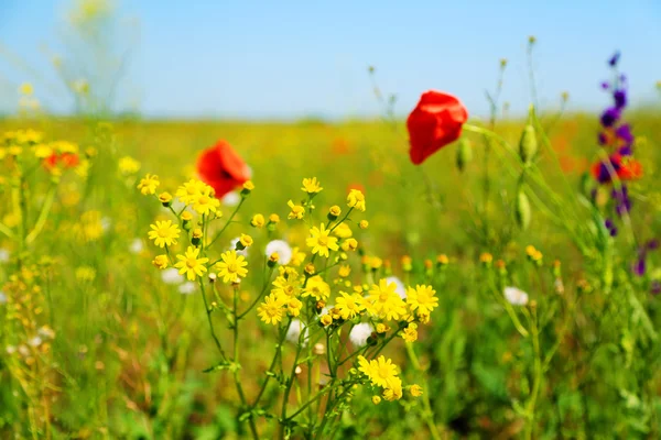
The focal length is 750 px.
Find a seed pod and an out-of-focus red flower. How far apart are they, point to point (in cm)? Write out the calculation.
Seed pod: pixel (528, 144), depth ≈ 56.6 cm
Out-of-focus red flower: pixel (434, 123), depth ≈ 55.4 cm
Gap across the image ≈ 7.4 cm
Depth gap = 56.6 - 55.4 = 1.2 cm
Distance = √(gap across the image² + depth gap²) = √(7.4² + 1.2²) = 7.5 cm
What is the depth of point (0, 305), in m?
0.607
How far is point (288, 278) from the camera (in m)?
0.451
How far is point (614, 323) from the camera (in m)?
0.603
